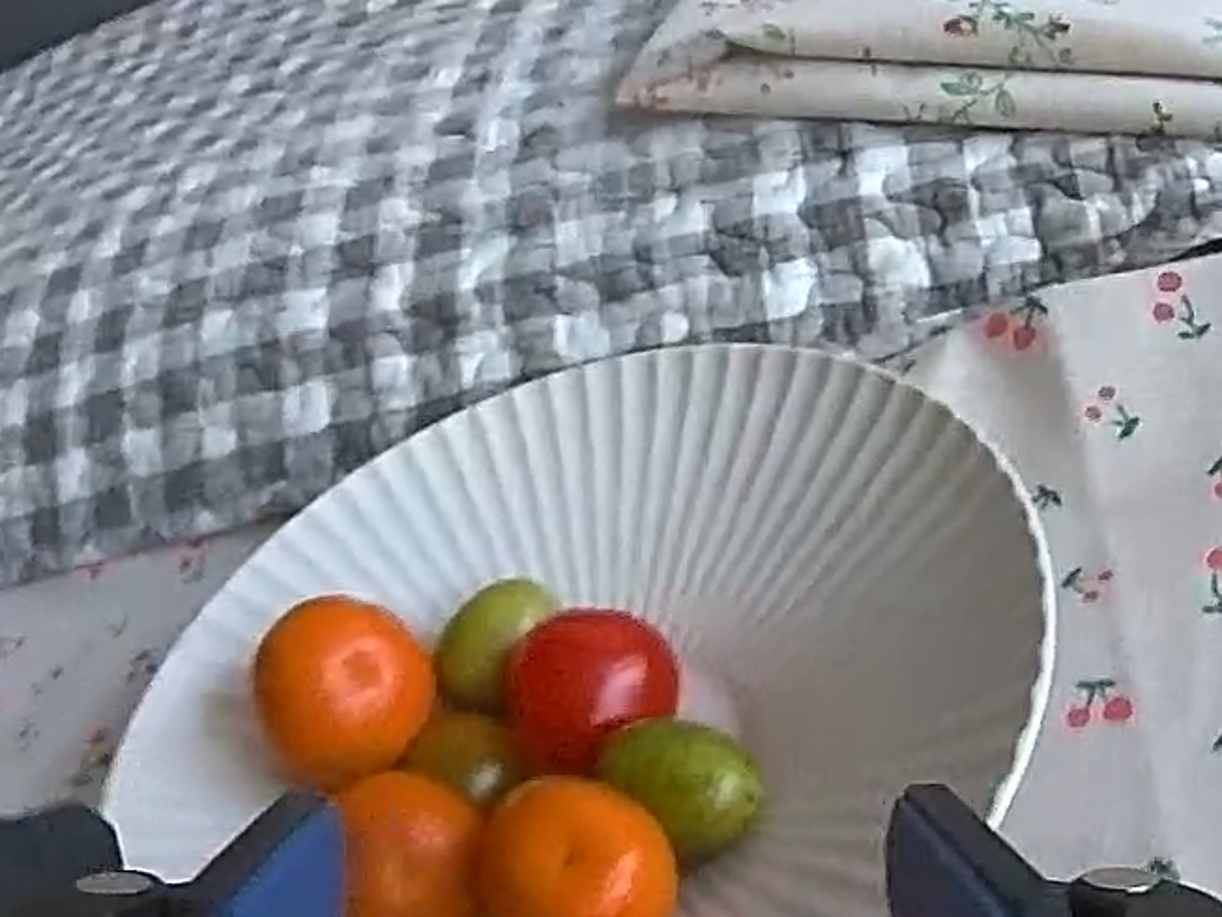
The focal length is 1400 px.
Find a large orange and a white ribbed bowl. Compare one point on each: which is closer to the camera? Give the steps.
Large orange: pixel (579, 873), depth ~ 24.3 cm
White ribbed bowl: pixel (828, 543), depth ~ 30.8 cm
Comparison: 24.3 < 30.8
Closer: large orange
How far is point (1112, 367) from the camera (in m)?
0.327
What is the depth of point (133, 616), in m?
0.429
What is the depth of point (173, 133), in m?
0.607
